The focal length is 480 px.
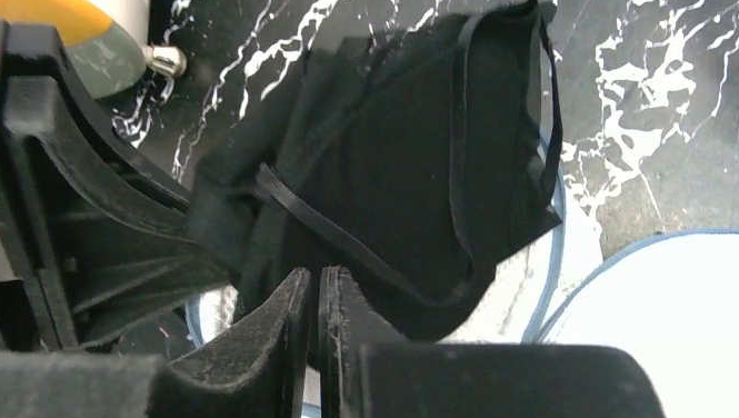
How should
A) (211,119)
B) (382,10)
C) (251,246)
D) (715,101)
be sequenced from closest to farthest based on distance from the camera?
(251,246), (715,101), (382,10), (211,119)

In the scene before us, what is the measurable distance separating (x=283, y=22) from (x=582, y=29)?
20.4cm

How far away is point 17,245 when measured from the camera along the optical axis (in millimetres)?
123

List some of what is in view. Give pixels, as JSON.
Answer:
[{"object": "black garment", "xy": [403, 161]}]

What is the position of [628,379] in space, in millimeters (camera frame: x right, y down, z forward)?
(18, 12, 34)

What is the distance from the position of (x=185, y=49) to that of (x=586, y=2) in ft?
0.98

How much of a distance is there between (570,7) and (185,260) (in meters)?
0.25

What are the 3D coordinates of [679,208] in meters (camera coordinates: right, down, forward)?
(0.153, 0.000, 0.246)

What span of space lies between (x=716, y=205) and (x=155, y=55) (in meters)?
0.38

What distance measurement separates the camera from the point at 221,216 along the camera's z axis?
16.1cm

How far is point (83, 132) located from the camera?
0.15m

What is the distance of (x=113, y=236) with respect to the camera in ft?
0.51

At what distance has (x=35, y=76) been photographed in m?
0.13

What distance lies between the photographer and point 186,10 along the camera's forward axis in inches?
15.80

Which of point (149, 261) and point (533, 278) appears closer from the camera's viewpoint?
point (149, 261)

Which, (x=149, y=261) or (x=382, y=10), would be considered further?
(x=382, y=10)

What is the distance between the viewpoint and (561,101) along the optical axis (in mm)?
274

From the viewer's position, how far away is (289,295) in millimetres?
113
